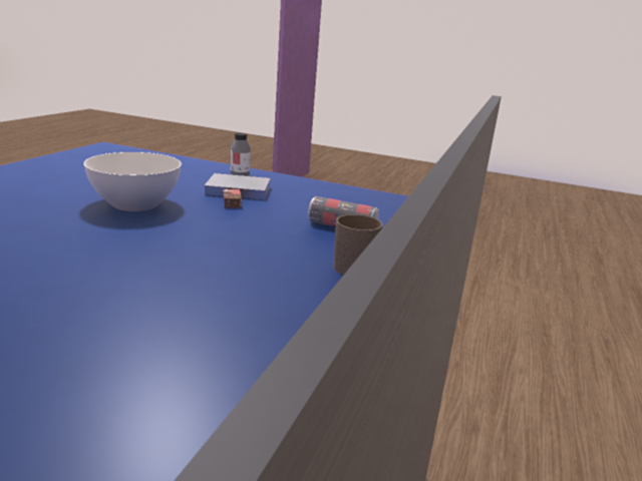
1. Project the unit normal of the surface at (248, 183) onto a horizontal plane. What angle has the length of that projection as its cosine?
89°
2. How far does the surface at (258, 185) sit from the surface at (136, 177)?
30 cm
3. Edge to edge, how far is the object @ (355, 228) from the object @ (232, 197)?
29 cm
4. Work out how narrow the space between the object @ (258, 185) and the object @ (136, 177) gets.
8 cm
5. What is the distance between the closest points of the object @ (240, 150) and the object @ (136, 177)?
22 cm
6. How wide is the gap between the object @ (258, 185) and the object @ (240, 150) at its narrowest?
6 cm
